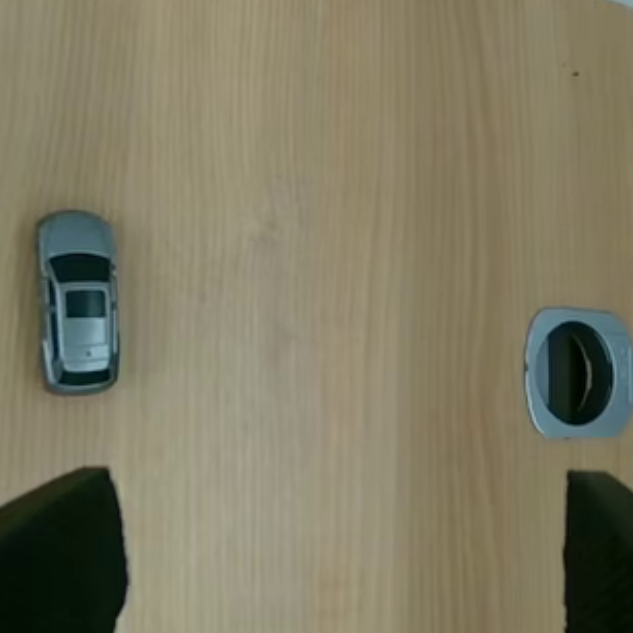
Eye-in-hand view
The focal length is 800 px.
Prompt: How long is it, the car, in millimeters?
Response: 67

